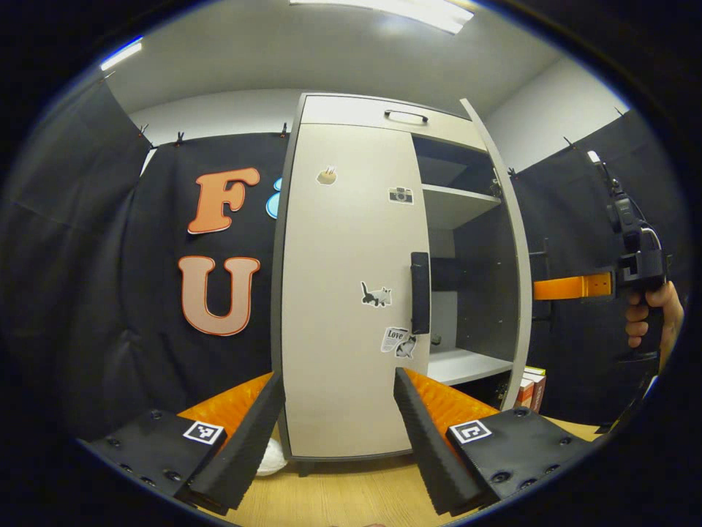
Operator: How far is pixel <216, 124> from where the picture was taken in m? Answer in JSON.
Robot: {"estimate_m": 1.309}
Operator: Tell me whether pixel <247, 400> is closer to the camera than pixel <499, 154>. Answer in JSON.
Robot: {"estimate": true}
Operator: I want the depth gap: how far behind pixel <487, 244> is pixel <208, 355> in m? Answer in JSON.
Robot: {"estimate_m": 0.127}
Operator: Figure out whether pixel <506, 330> or pixel <397, 279> is nearer the camera. Answer in JSON.
Robot: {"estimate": "pixel <397, 279>"}
